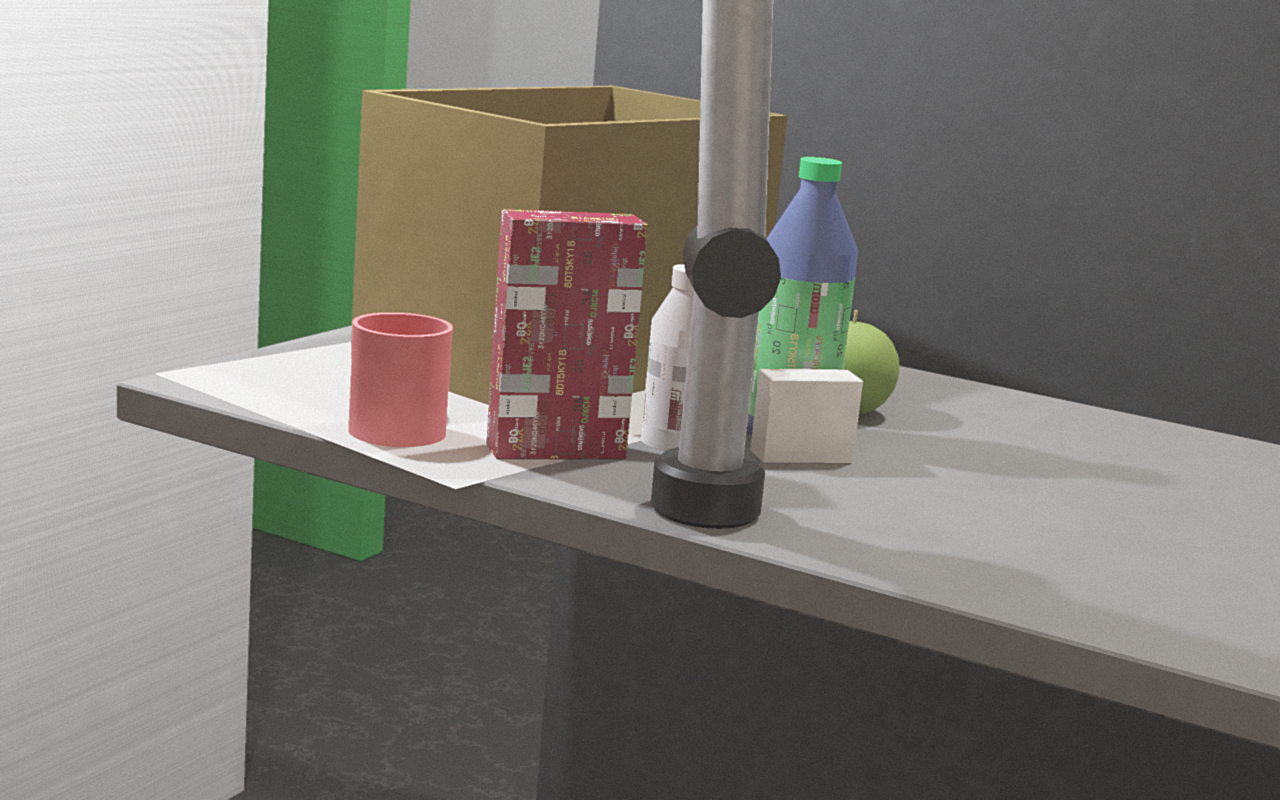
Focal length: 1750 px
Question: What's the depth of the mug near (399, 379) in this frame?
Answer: 4.0 ft

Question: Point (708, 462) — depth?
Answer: 3.7 ft

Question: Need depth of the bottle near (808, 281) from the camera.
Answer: 4.2 ft

